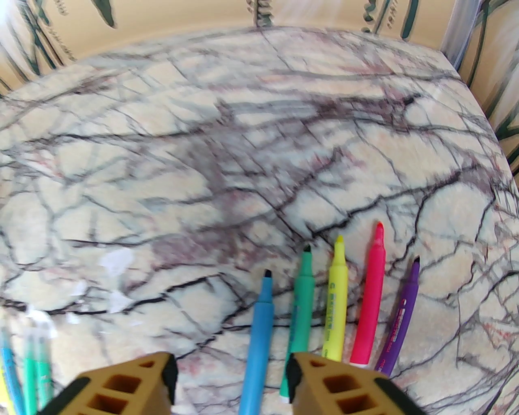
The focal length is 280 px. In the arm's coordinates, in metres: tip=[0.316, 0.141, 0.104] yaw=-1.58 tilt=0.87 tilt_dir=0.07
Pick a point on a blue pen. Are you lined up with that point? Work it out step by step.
Blue pen: pixel (264, 307)
Going straight down, the gripper lands at: (249, 331)
Error right in the picture ≈ 0.011 m
Error up in the picture ≈ 0.017 m
Picture right, in the arm's axes = (cos(yaw), sin(yaw)) = (cos(-1.58), sin(-1.58)) = (-0.009, -1.000)
Picture up, in the arm's axes = (-sin(yaw), cos(yaw)) = (1.000, -0.009)
Move = error right × picture right + error up × picture up = 0.011 × (-0.009, -1.000) + 0.017 × (1.000, -0.009) = (0.017, -0.011) m
Target = tip + move = (0.316, 0.141) + (0.017, -0.011) = (0.333, 0.130) m
Length of the move = √(0.017² + (-0.011)²) = 0.02025 m
Lined up (within 0.02 m)? 0.02025 ≥ 0.02, so no
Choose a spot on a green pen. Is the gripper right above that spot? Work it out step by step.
Green pen: pixel (305, 283)
Going straight down, the gripper lands at: (249, 331)
Error right in the picture ≈ 0.042 m
Error up in the picture ≈ 0.033 m
Picture right, in the arm's axes = (cos(yaw), sin(yaw)) = (cos(-1.58), sin(-1.58)) = (-0.009, -1.000)
Picture up, in the arm's axes = (-sin(yaw), cos(yaw)) = (1.000, -0.009)
Move = error right × picture right + error up × picture up = 0.042 × (-0.009, -1.000) + 0.033 × (1.000, -0.009) = (0.033, -0.042) m
Target = tip + move = (0.316, 0.141) + (0.033, -0.042) = (0.349, 0.099) m
Length of the move = √(0.033² + (-0.042)²) = 0.053 m
Lined up (within 0.02 m)? 0.053 ≥ 0.02, so no
